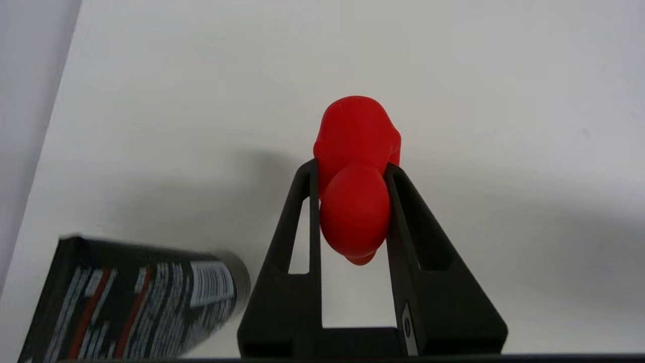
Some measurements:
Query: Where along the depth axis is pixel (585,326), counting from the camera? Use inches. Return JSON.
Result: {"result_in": 7.4}
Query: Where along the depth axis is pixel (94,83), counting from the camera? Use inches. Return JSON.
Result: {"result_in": 10.2}
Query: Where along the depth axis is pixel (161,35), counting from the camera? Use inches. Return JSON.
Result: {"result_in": 10.0}
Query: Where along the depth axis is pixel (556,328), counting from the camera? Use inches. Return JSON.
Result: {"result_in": 7.5}
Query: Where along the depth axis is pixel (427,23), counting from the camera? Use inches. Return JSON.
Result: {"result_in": 8.8}
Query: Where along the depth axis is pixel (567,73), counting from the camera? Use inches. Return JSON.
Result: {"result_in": 8.1}
